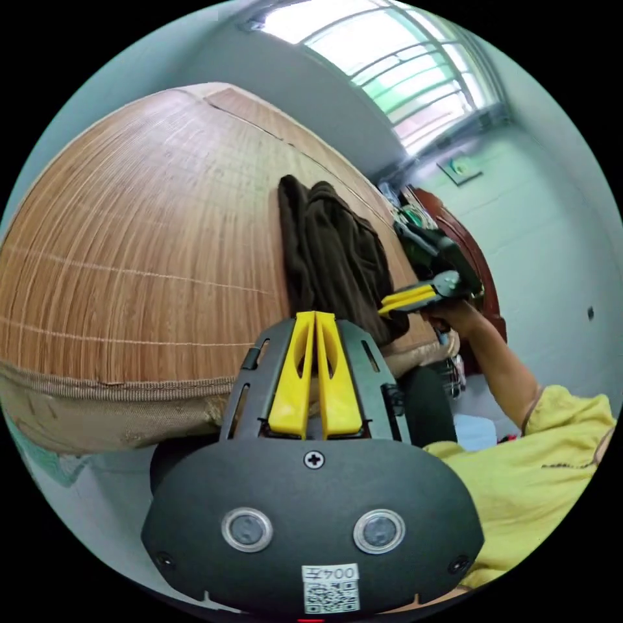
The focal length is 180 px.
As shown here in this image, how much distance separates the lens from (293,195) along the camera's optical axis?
0.313 metres

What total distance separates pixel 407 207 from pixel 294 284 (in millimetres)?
2015

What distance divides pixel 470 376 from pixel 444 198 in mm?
1976

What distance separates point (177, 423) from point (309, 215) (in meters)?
0.332

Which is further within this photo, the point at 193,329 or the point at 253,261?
the point at 253,261

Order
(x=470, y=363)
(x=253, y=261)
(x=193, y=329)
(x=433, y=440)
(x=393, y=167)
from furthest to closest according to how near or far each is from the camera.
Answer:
(x=393, y=167) → (x=470, y=363) → (x=433, y=440) → (x=253, y=261) → (x=193, y=329)

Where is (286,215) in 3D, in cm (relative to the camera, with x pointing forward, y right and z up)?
(29.4, -4.7, 18.0)

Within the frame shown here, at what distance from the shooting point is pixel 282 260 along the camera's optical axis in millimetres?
266

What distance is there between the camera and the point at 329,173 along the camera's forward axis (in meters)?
0.646

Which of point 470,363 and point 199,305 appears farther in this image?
point 470,363

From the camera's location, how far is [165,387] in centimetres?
11.4

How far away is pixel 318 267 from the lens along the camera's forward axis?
0.836 ft

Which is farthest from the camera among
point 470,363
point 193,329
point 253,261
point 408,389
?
point 470,363

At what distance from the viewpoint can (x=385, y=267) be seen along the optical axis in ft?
1.320

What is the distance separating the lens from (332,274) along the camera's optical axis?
0.253 metres

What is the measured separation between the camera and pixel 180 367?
12.9cm

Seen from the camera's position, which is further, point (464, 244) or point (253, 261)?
point (464, 244)

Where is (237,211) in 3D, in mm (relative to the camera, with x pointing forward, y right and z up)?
(237, -115, 160)

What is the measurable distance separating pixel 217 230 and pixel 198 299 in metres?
0.103

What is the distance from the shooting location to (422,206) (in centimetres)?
164.8

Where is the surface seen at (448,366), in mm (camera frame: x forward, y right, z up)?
(1223, 1093, -392)

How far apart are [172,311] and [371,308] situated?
30.8 centimetres

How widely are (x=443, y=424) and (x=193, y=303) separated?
0.633 meters
